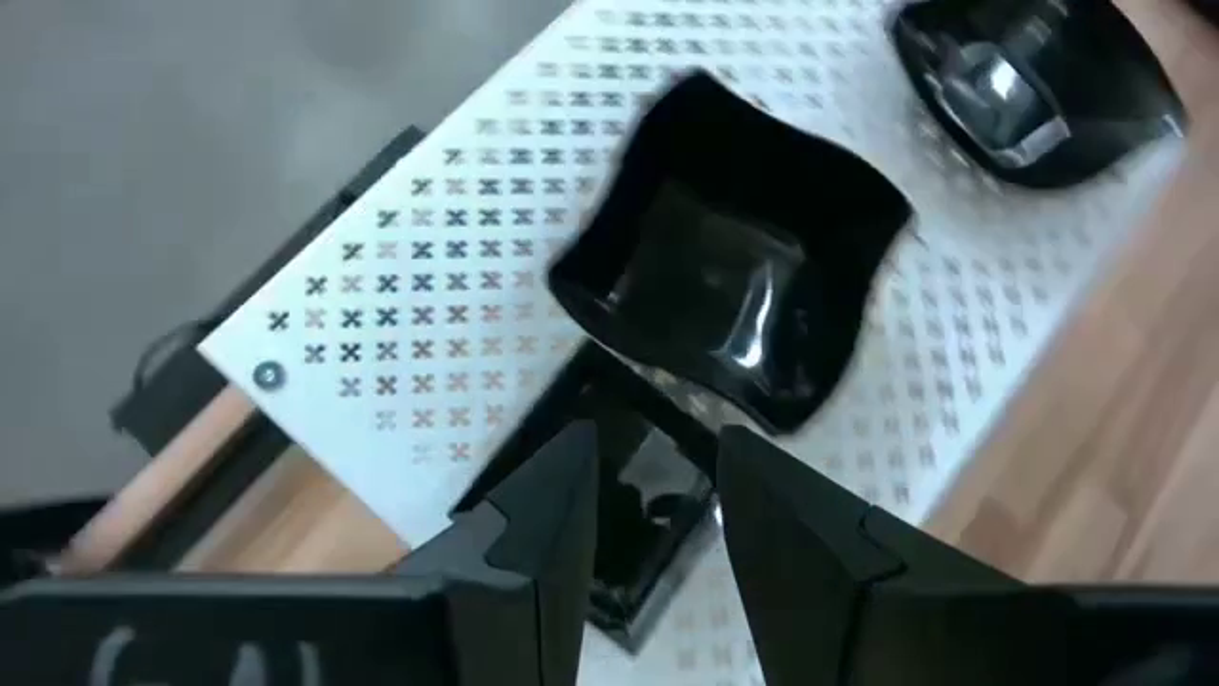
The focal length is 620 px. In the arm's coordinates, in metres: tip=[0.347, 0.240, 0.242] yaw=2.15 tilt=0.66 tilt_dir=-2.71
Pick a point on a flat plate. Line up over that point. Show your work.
Flat plate: pixel (639, 544)
Going straight down, the gripper lands at: (614, 493)
Gap right in the picture ≈ 0.008 m
Gap up in the picture ≈ -0.016 m
Picture right, in the arm's axes = (cos(yaw), sin(yaw)) = (cos(2.15), sin(2.15)) = (-0.547, 0.837)
Picture up, in the arm's axes = (-sin(yaw), cos(yaw)) = (-0.837, -0.547)
Move = gap right × picture right + gap up × picture up = 0.008 × (-0.547, 0.837) + (-0.016) × (-0.837, -0.547) = (0.009, 0.015) m
Target = tip + move = (0.347, 0.240) + (0.009, 0.015) = (0.356, 0.255) m
Length of the move = √(0.009² + 0.015²) = 0.017 m
Already lined up (within 0.02 m)? 0.017 < 0.02, so yes
